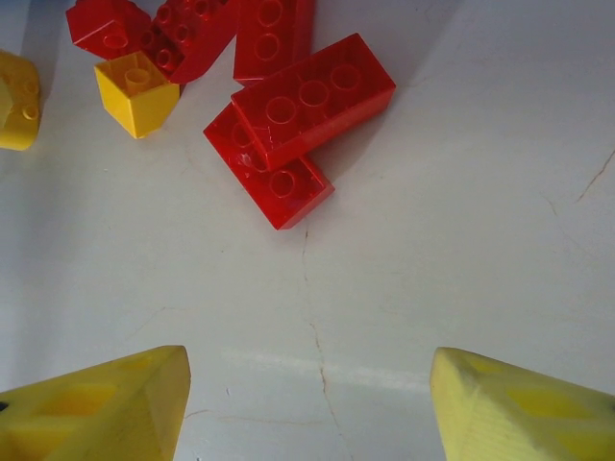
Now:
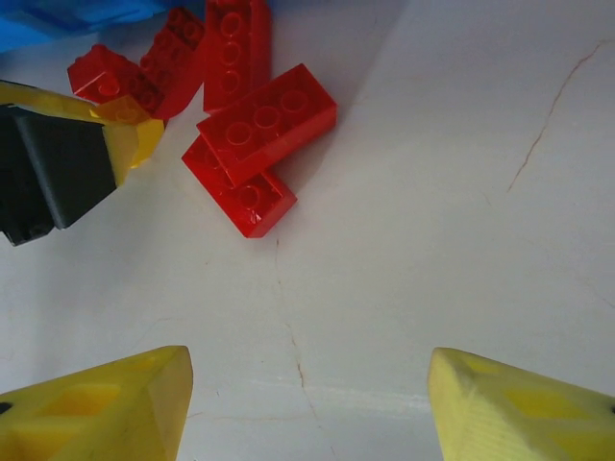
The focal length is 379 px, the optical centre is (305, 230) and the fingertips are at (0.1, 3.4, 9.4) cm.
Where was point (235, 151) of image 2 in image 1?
[275, 130]
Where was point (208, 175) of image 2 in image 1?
[233, 153]
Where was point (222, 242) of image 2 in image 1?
[241, 229]
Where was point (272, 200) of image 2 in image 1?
[311, 189]
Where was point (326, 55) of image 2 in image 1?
[380, 25]
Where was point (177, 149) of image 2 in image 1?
[193, 119]
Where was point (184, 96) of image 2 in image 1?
[207, 58]
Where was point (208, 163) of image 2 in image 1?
[234, 140]
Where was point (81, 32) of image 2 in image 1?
out of view
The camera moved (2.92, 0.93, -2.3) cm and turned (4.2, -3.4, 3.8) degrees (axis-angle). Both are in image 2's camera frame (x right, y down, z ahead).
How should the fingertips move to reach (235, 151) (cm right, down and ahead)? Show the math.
In image 1: (275, 130)
Lens distortion: small
Without the rotation = (275, 130) rotated by (-4.2, 3.4, -3.8) degrees = (292, 161)
Shift in x = 292 − 235 = 57 px
Pixels from centre = 292 − 305 = -13 px
Depth = (focal length × move right − pixels from centre × move ahead) ÷ shift = (379 × 2.92 − (-13) × (-2.3)) ÷ 57 = (1106.68 − 29.9) ÷ 57 = 1076.78 ÷ 57 = 18.9 cm
Right of the camera = (x − centre x) × depth ÷ focal length = (235 − 305) × 18.9 ÷ 379 = -3.5 cm
Down from the camera = (y − centre y) × depth ÷ focal length = (151 − 230) × 18.9 ÷ 379 = -3.9 cm
From the fingertips = (right, down, depth) − fingertips = (-3.5, -3.9, 18.9) − (0.1, 3.4, 9.4) = (-3.6, -7.3, 9.5) cm
If I closed now, would that point be between the fingertips? no
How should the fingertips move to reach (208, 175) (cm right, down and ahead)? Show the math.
In image 1: (233, 153)
Lens distortion: small
Without the rotation = (233, 153) rotated by (-4.2, 3.4, -3.8) degrees = (253, 186)
Shift in x = 253 − 208 = 45 px
Pixels from centre = 253 − 305 = -52 px
Depth = (focal length × move right − pixels from centre × move ahead) ÷ shift = (379 × 2.92 − (-52) × (-2.3)) ÷ 45 = (1106.68 − 119.6) ÷ 45 = 987.08 ÷ 45 = 21.9 cm
Right of the camera = (x − centre x) × depth ÷ focal length = (208 − 305) × 21.9 ÷ 379 = -5.6 cm
Down from the camera = (y − centre y) × depth ÷ focal length = (175 − 230) × 21.9 ÷ 379 = -3.2 cm
From the fingertips = (right, down, depth) − fingertips = (-5.6, -3.2, 21.9) − (0.1, 3.4, 9.4) = (-5.7, -6.6, 12.5) cm
If I closed now, would that point be between the fingertips? no
